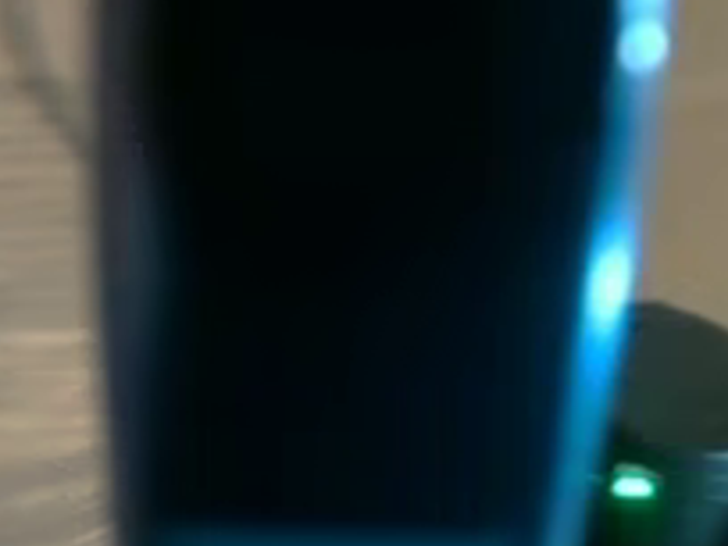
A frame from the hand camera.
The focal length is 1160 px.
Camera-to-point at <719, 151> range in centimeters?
102.1
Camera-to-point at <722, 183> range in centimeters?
102.0
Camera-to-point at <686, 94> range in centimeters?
103.3
